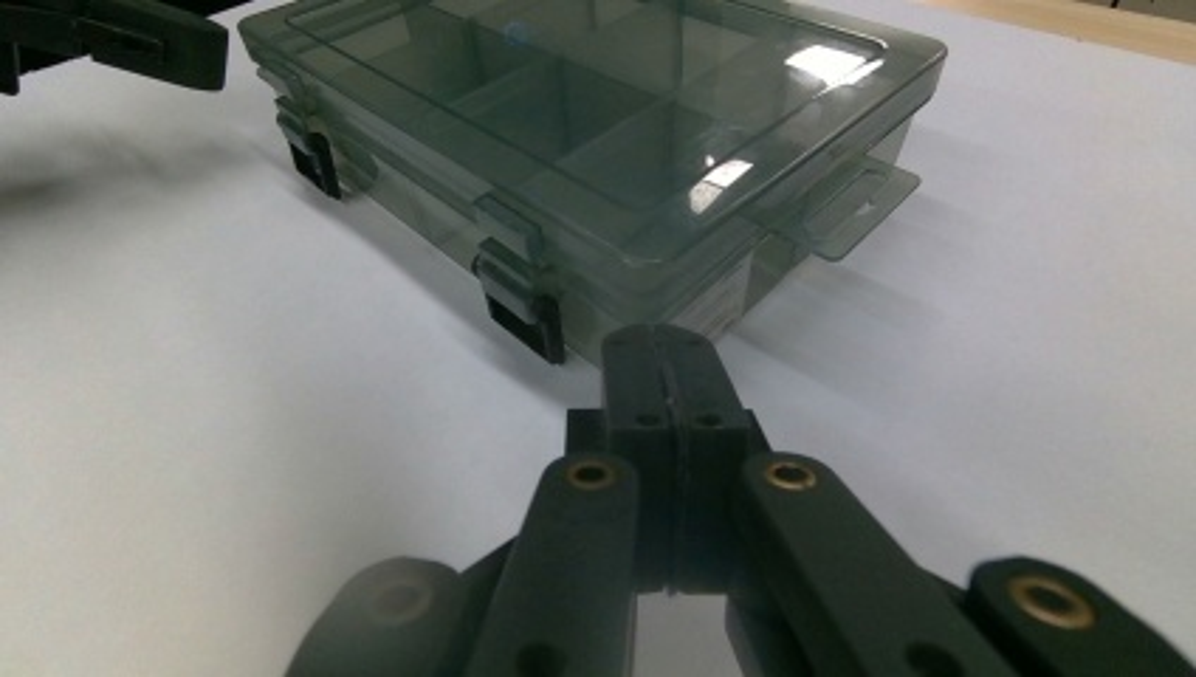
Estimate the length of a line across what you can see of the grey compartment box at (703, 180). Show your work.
Real span ≈ 19.0 cm
Edge pixels: (317, 180), (915, 180)
Span in pixels = 915 - 317 = 598 px
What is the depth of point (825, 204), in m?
0.15
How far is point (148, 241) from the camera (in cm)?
21.8
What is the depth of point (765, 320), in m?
0.17
